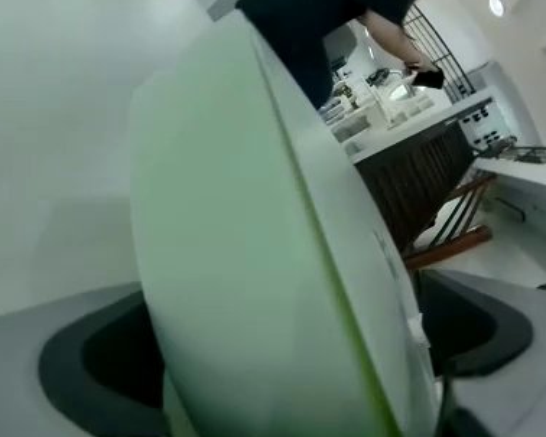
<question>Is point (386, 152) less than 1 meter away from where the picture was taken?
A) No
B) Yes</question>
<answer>A</answer>
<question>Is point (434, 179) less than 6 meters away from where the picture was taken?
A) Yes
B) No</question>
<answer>A</answer>
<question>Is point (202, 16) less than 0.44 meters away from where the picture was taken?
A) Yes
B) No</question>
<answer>A</answer>
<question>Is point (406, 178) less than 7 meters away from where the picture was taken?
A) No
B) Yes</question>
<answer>B</answer>
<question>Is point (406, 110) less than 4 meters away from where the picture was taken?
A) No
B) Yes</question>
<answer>B</answer>
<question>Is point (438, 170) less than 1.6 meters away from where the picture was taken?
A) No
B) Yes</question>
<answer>A</answer>
